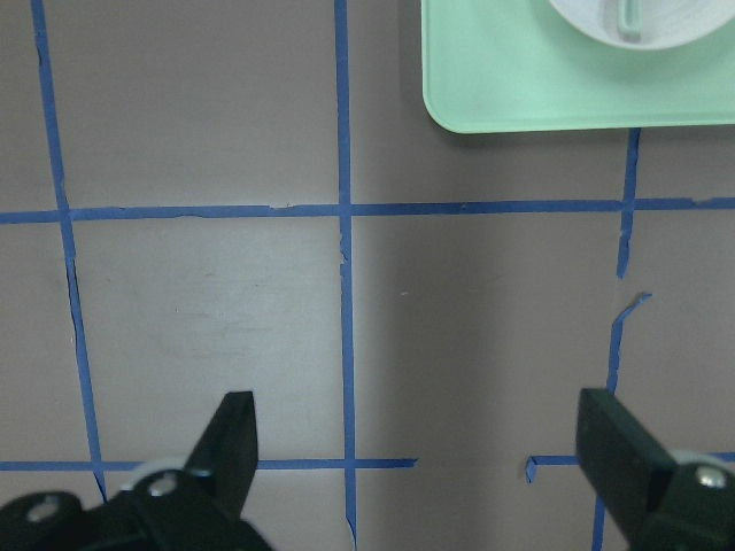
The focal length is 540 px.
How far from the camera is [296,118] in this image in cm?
44.0

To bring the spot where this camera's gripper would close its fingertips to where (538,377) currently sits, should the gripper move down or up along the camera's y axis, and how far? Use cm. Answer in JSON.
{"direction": "down", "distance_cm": 5.5}

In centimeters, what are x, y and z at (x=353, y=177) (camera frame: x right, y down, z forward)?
(-2.0, -8.1, 45.0)

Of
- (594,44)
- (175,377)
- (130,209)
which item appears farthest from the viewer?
(175,377)

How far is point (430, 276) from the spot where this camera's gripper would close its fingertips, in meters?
0.313

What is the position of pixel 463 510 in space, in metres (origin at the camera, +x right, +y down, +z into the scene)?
(0.083, 0.228, 0.517)

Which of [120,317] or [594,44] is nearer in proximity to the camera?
[594,44]

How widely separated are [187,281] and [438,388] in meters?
0.243

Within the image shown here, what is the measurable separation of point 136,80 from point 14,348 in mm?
264

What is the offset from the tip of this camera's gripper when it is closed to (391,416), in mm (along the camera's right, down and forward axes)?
(2, 93, 337)

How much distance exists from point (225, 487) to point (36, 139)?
442 millimetres

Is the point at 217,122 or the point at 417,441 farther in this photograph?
the point at 417,441

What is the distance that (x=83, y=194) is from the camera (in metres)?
0.454

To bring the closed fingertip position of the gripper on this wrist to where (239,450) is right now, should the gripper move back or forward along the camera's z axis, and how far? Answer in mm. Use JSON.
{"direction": "back", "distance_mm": 32}

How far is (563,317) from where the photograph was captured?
47.5cm

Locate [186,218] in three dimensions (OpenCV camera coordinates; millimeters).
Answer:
(-162, -47, 458)

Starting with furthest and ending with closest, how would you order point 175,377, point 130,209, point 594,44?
1. point 175,377
2. point 130,209
3. point 594,44

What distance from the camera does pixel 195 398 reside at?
493 mm

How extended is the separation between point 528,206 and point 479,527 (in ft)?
1.024

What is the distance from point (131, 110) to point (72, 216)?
104mm

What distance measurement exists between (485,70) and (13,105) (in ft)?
1.266

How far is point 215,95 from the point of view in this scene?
437 mm

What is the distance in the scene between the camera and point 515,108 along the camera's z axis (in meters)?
0.436

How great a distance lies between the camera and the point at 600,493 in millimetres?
130

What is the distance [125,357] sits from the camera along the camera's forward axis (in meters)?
0.485

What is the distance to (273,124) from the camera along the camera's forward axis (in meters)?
0.441

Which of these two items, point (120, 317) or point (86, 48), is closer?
point (86, 48)
